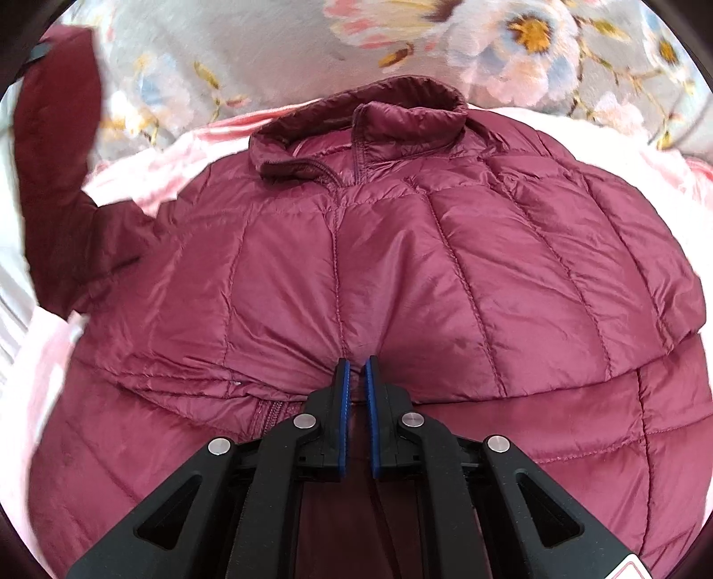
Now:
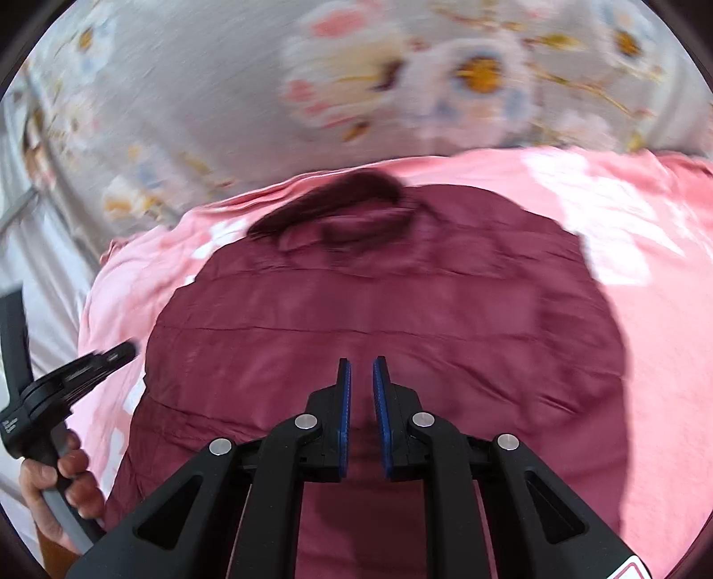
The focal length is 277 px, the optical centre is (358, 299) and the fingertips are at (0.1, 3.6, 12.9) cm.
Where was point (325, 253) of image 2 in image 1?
[352, 156]
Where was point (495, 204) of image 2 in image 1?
[551, 142]
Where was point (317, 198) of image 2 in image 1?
[346, 103]
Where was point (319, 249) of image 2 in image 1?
[340, 157]
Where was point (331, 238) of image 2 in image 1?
[366, 129]
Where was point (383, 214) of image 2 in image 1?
[433, 112]
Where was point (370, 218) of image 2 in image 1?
[418, 112]
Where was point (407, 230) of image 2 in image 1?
[455, 143]
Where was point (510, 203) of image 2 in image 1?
[564, 147]
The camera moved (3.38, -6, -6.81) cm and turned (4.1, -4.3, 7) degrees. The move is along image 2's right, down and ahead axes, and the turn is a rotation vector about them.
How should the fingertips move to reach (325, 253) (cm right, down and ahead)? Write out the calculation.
In image 1: (352, 156)
Lens distortion: too large to triangulate
Depth ≈ 28.4 cm
Right of the camera = (x - centre x) · depth / focal length = (325 - 358) · 28.4 / 277 = -3.4 cm
Down from the camera = (y - centre y) · depth / focal length = (253 - 299) · 28.4 / 277 = -4.7 cm
From the fingertips = (right, down, depth) - fingertips = (-3.4, -4.7, 28.4) - (0.1, 3.6, 12.9) = (-3.5, -8.3, 15.5) cm
Between the fingers? no
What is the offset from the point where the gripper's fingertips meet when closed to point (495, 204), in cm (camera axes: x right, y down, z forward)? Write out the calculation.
In image 1: (551, 142)
Lens distortion: too large to triangulate
Depth ≈ 24.3 cm
Right of the camera ≈ 13.9 cm
Down from the camera ≈ -9.6 cm
From the fingertips = (right, down, depth) - fingertips = (13.9, -9.6, 24.3) - (0.1, 3.6, 12.9) = (13.8, -13.2, 11.4) cm
Between the fingers? no
